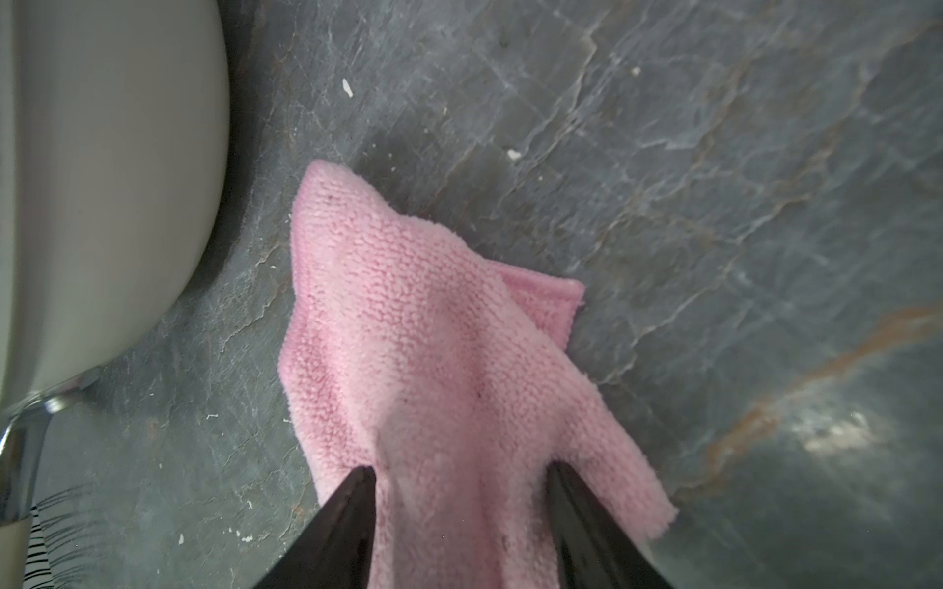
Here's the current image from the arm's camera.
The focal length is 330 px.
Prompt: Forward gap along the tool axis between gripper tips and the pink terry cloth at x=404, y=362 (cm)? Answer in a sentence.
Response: The pink terry cloth is 1.4 centimeters ahead.

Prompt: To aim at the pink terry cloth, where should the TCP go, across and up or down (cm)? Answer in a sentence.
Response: The offset is 1.7 centimeters left and 2.9 centimeters up.

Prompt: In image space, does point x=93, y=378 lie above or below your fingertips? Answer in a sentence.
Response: Point x=93, y=378 appears above the fingertips in the shot.

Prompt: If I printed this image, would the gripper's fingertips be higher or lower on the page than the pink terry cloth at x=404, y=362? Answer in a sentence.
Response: In the image, the gripper's fingertips appear lower than the pink terry cloth at x=404, y=362.

